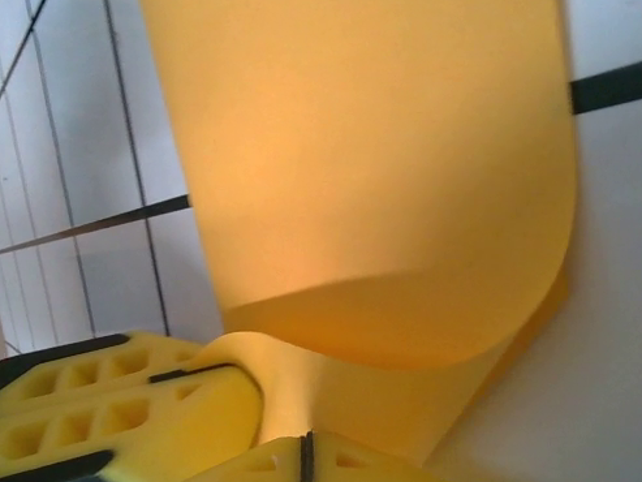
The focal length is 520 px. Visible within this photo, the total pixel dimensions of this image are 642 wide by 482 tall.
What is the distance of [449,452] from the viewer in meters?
0.085

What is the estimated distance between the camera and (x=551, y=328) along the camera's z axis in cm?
7.0

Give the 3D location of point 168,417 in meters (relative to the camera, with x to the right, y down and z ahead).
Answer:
(-0.034, 0.040, 0.111)

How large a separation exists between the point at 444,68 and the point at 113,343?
0.114 meters

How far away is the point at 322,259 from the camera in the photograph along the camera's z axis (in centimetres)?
10.3

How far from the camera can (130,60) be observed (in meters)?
0.162

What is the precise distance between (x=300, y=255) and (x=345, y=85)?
3.6cm

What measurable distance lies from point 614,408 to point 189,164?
0.114m

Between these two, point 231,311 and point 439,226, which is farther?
point 231,311

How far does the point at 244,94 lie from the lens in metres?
0.115

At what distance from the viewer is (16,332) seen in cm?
48.0

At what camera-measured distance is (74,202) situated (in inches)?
9.40

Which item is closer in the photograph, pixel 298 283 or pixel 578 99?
pixel 578 99

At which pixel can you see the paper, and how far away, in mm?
[362, 153], 90 mm

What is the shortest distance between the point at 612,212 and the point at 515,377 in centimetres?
2.7

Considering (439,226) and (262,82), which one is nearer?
(439,226)

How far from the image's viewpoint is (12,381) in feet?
0.431

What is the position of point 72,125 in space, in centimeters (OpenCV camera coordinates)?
(-10.8, -5.0, 22.1)
